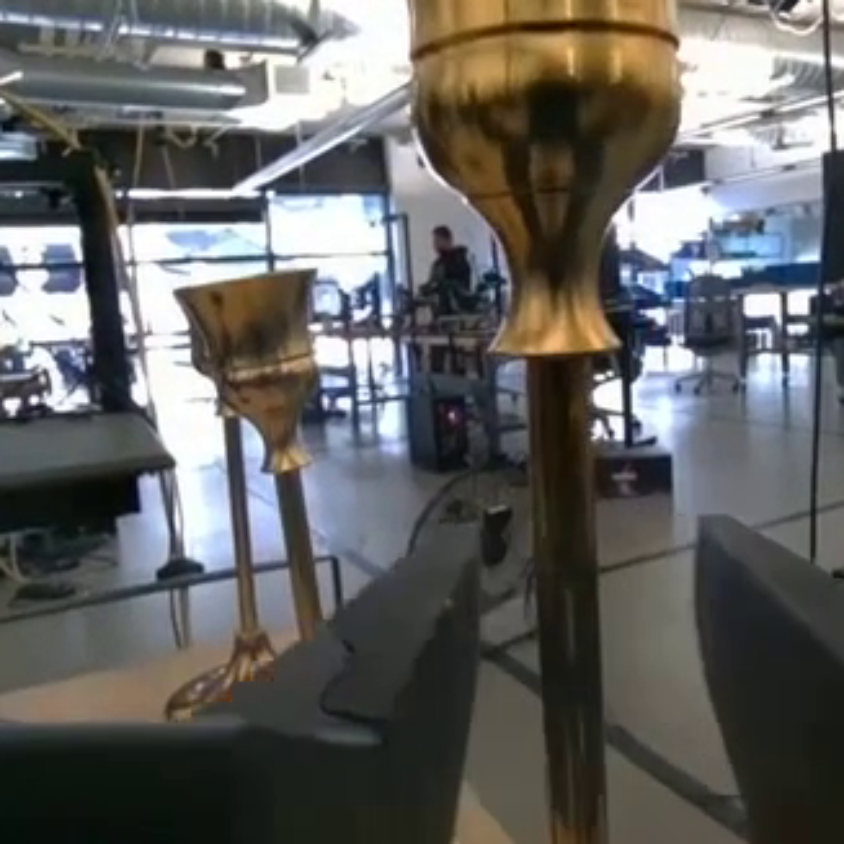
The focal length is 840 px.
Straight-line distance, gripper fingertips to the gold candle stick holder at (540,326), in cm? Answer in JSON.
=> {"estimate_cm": 4.4}
